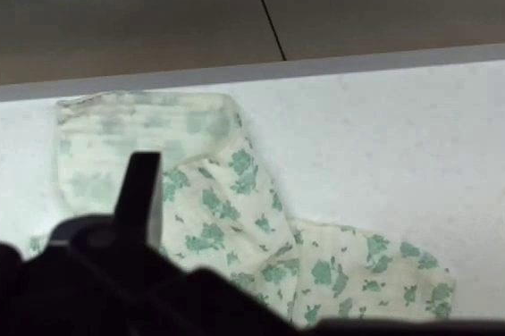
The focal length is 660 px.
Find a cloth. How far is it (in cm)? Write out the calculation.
Pixel: (320, 272)
Opposite edges: (57, 113), (451, 302)
Apparent size = √((451 − 57)² + (302 − 113)²) = 437 px
Physical size ≈ 26.0 cm
Distance = focal length × physical size ÷ apparent size = 660 × 26.0 ÷ 437 = 39.3 cm
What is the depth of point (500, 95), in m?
0.365
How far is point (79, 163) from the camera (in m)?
0.377
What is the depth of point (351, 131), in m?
0.372
